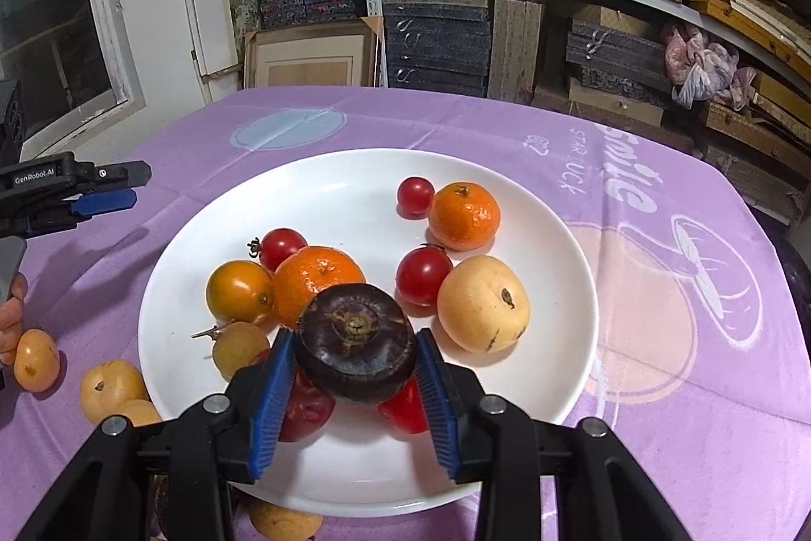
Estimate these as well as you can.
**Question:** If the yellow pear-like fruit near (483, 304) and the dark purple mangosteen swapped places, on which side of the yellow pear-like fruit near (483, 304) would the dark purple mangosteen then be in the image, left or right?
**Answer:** Right

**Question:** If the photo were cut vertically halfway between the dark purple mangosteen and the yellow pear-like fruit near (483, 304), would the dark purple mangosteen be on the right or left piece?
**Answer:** Left

